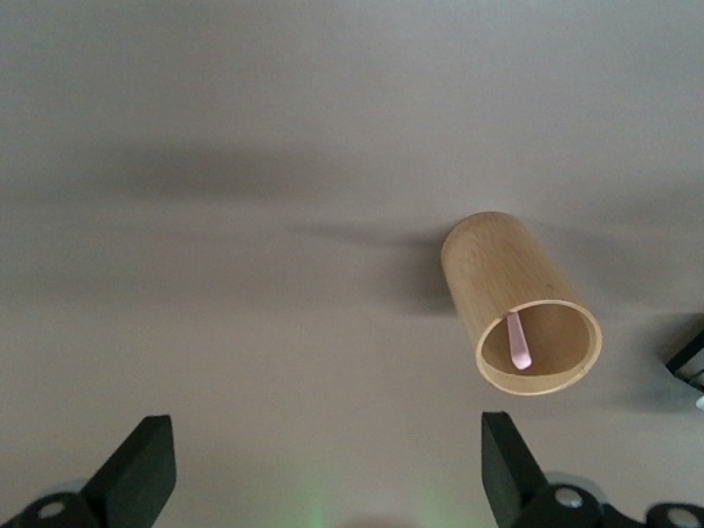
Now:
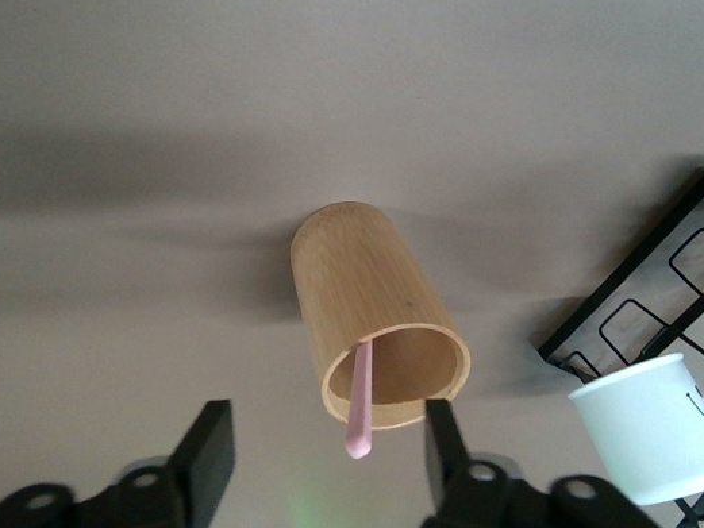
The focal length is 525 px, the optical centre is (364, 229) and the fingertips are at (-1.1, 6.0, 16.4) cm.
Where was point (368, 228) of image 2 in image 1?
[510, 231]
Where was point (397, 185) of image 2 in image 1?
[535, 199]
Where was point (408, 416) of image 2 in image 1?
[546, 387]
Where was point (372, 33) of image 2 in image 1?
[516, 72]
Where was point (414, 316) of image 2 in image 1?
[554, 295]
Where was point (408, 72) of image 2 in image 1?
[546, 103]
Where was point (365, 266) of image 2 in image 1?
[510, 257]
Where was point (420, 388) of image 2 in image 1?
[556, 363]
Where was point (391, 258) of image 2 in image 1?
[532, 254]
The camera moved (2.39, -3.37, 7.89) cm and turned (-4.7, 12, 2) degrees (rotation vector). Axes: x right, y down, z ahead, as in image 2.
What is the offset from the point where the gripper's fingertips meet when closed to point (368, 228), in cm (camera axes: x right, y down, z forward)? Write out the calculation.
Match in image 1: (510, 231)
Lens distortion: small
With the camera's turn undone = (510, 231) rotated by (4.7, -12, -2) degrees = (396, 185)
Parallax in y = 185 - 228 = -43 px
Pixels from centre = 185 - 229 = -44 px
Depth = (focal length * move down - pixels from centre * move ahead) / parallax = (525 * (-3.37) - (-44) * 7.89) / (-43) = (-1769.25 - (-347.16)) / (-43) = -1422.09 / (-43) = 33.1 cm
Right of the camera = (x - centre x) * depth / focal length = (368 - 364) * 33.1 / 525 = 0.3 cm
Down from the camera = (y - centre y) * depth / focal length = (228 - 229) * 33.1 / 525 = -0.1 cm
Offset = (right, down, depth) - fingertips = (0.3, -0.1, 33.1) - (-1.1, 6.0, 16.4) = (1.4, -6.1, 16.7) cm
Is that point where the fingertips would close? no
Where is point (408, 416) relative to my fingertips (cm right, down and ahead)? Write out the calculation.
Match in image 1: (546, 387)
Lens distortion: small
With the camera's turn undone = (546, 387) rotated by (4.7, -12, -2) degrees = (431, 330)
Parallax in y = 330 - 416 = -86 px
Pixels from centre = 330 - 229 = 101 px
Depth = (focal length * move down - pixels from centre * move ahead) / parallax = (525 * (-3.37) - 101 * 7.89) / (-86) = (-1769.25 - 796.89) / (-86) = -2566.14 / (-86) = 29.8 cm
Right of the camera ~ 2.6 cm
Down from the camera ~ 10.8 cm
Offset = (right, down, depth) - fingertips = (2.6, 10.8, 29.8) - (-1.1, 6.0, 16.4) = (3.7, 4.8, 13.4) cm
Is that point where the fingertips would close? no
